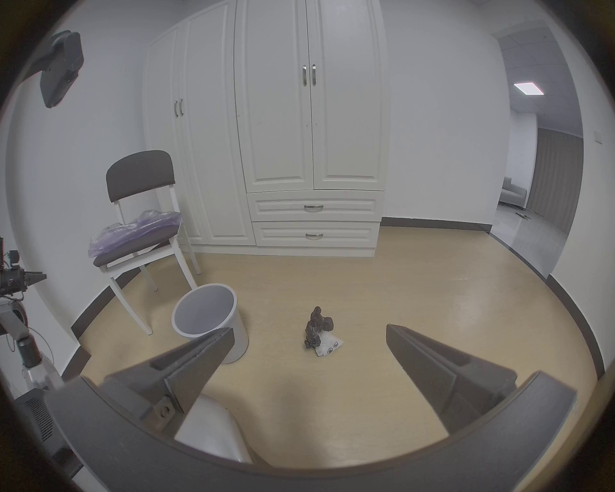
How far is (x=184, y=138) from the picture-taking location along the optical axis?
763 millimetres

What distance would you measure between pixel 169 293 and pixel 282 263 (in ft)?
2.44

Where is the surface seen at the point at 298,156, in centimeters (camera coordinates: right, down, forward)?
(-4.8, -46.8, 80.4)

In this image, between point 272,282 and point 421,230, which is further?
point 421,230

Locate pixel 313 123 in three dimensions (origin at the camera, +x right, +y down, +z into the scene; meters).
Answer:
(0.026, -0.608, 0.711)

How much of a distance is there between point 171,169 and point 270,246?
29.57 inches

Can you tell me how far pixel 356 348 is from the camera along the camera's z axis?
556 millimetres

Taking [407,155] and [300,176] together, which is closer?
[300,176]

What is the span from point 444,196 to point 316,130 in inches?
54.39

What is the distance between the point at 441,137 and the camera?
102.6cm

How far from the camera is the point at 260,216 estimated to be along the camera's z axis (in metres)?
0.99

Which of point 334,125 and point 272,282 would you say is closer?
point 334,125

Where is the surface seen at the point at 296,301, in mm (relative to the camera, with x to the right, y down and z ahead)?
(-55, 269, 782)

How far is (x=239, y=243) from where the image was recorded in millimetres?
1117

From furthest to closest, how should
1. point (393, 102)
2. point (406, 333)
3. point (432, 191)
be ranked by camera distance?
point (432, 191) > point (393, 102) > point (406, 333)

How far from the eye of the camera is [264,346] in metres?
0.58

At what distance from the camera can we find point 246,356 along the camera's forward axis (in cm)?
53.6

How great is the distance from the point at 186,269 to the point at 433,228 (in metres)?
2.00

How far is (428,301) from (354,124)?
0.96m

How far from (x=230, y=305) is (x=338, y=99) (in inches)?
40.46

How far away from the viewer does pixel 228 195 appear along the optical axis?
944mm

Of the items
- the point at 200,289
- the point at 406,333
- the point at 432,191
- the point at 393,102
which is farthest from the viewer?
the point at 432,191

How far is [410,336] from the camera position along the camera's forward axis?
0.232ft
